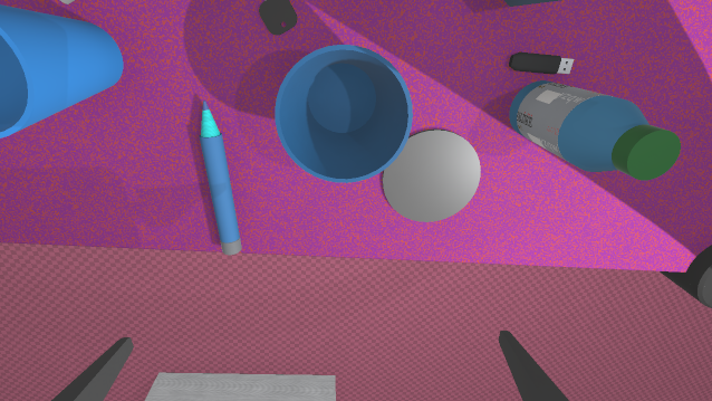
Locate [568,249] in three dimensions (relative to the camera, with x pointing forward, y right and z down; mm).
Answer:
(393, 231, 53)

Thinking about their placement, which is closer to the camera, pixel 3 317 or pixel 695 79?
pixel 695 79

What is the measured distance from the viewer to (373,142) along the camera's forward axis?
287mm

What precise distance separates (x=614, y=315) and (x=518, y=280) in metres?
0.562

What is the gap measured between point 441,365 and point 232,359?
1.021 meters

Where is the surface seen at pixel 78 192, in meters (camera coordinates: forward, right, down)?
(0.335, -0.257, -0.007)

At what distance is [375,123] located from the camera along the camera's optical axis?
0.990 ft

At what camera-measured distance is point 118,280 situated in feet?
4.911

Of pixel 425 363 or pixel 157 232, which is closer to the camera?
pixel 157 232

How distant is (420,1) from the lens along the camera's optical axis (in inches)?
11.17

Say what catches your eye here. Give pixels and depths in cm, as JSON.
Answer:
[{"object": "cup", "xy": [344, 113], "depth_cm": 31.3}, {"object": "marker", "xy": [219, 183], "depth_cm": 32.0}, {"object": "coaster", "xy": [432, 175], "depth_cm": 34.3}, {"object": "bottle", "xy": [593, 130], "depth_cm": 22.9}, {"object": "USB stick", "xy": [540, 63], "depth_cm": 30.0}, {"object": "key", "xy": [277, 16], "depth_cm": 28.0}]

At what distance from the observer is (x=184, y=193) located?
1.120 feet

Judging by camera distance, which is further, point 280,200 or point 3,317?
point 3,317

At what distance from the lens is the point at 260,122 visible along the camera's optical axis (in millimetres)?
317

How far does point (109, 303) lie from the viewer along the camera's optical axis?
1542 mm

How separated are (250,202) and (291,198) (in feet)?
0.131

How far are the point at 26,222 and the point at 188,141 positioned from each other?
18.3 cm

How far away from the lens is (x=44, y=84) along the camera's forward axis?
0.654 feet
